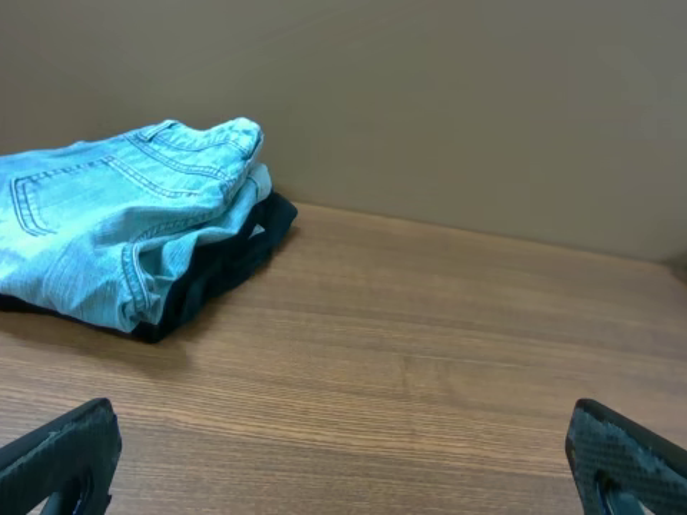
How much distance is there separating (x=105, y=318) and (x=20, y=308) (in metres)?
0.102

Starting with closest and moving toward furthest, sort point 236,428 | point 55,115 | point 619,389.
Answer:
1. point 236,428
2. point 619,389
3. point 55,115

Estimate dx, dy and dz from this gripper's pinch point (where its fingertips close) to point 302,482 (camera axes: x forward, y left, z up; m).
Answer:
(0.180, 0.024, -0.101)

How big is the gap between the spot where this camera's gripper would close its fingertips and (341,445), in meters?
0.226

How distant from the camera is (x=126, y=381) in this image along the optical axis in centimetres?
31.6

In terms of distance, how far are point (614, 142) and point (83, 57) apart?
2.148 ft

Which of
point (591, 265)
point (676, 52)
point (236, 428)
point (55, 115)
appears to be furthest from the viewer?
point (591, 265)

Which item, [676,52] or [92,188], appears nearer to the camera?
[92,188]

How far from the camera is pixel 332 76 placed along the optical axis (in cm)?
54.6

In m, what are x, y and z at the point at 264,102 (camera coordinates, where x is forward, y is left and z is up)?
(0.563, 0.096, 0.188)

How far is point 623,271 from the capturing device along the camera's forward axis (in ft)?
2.066

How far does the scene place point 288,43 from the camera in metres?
0.528

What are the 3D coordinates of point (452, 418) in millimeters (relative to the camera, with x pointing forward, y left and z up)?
(342, -81, -119)

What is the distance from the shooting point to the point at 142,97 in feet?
1.845

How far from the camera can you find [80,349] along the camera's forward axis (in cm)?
33.2

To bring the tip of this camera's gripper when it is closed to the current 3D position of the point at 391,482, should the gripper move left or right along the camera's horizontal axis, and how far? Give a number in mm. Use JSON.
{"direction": "right", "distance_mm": 30}

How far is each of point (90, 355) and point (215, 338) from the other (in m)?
0.088

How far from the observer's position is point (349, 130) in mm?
579

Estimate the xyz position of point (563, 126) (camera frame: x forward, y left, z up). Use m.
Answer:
(0.573, -0.273, 0.163)

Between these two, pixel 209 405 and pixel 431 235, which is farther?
pixel 431 235

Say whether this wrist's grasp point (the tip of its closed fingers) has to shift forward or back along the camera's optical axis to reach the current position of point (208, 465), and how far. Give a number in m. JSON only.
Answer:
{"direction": "forward", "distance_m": 0.178}

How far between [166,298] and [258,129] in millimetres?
215

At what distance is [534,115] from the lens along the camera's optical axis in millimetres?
566

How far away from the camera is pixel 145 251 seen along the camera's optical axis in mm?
341

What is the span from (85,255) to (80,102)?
1.170 ft

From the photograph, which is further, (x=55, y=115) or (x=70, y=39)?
(x=55, y=115)

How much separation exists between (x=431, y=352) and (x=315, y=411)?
0.128m
